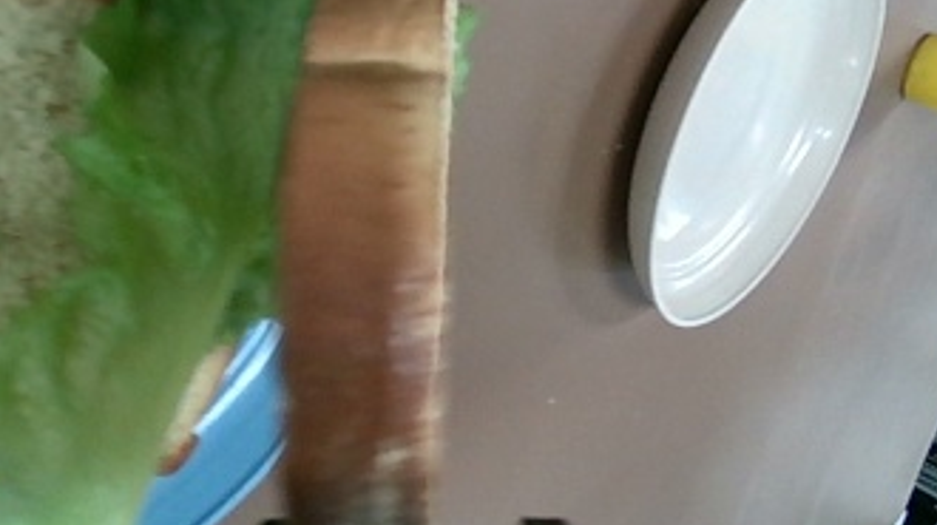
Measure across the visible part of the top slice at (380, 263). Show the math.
True span ≈ 1.6 cm
Edge pixels: (279, 259), (447, 266)
Span in the image = sqrt((447 - 279)^2 + (266 - 259)^2) = 168 px
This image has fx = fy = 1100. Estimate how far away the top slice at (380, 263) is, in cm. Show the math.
Depth = focal length * true span / span in the image = 1100 * 1.6 / 168 = 10.5 cm
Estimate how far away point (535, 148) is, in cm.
39.9
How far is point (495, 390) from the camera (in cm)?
45.1
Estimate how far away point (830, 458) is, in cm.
104.0
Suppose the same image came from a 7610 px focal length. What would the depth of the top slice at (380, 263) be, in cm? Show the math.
Depth = focal length * true span / span in the image = 7610 * 1.6 / 168 = 72.5 cm
